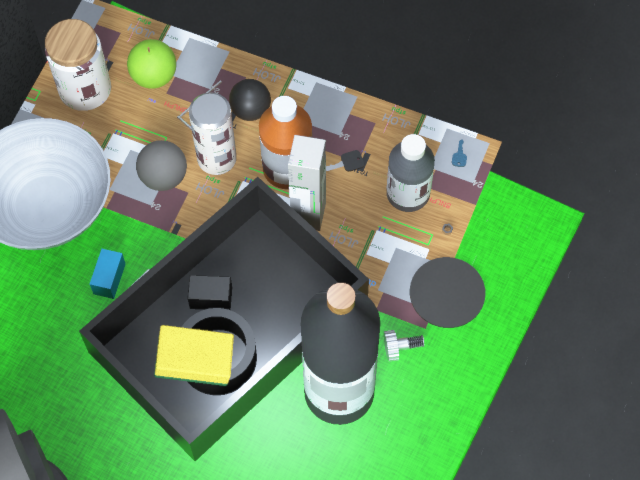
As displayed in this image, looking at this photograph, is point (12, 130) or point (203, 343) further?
point (12, 130)

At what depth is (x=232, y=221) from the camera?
6.120 feet

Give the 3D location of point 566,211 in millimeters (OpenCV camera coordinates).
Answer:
(325, -38, 1909)

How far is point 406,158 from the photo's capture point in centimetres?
180.8

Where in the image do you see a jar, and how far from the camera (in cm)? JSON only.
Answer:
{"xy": [77, 64], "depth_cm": 187.0}

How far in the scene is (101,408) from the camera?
1800 mm

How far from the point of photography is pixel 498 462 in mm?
2502

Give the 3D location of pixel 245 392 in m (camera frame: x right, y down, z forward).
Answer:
(-0.089, 0.182, 1.729)

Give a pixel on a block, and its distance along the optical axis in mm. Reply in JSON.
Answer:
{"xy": [107, 273], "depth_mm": 1839}

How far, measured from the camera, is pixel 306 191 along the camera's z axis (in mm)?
1799

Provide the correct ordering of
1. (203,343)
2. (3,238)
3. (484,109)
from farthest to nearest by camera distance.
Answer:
1. (484,109)
2. (3,238)
3. (203,343)

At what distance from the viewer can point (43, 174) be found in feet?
6.336

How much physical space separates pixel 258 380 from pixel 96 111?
0.479 m

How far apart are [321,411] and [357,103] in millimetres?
454

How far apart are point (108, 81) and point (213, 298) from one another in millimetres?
357

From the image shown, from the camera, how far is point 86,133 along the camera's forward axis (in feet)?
6.201

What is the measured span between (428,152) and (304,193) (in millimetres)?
166

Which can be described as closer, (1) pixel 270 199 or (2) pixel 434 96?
(1) pixel 270 199

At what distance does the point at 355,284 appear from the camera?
178.6 cm
